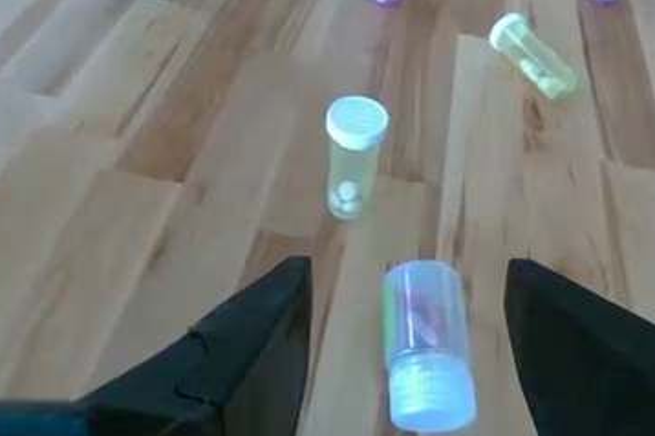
Question: After applying np.flipud to the image, which would appear lower, the yellow-green bottle seen at [515, 41] or the ribbed white cap seen at [429, 383]?
Answer: The yellow-green bottle

Question: Using the usual image convention with the origin at the top-left corner, which has a greater row index: the yellow-green bottle seen at [515, 41] or the ribbed white cap seen at [429, 383]?
Answer: The ribbed white cap

Question: If the yellow-green bottle seen at [515, 41] were moved to the opposite side of the gripper, would it then be to the right of the gripper from the camera's view?
Answer: No

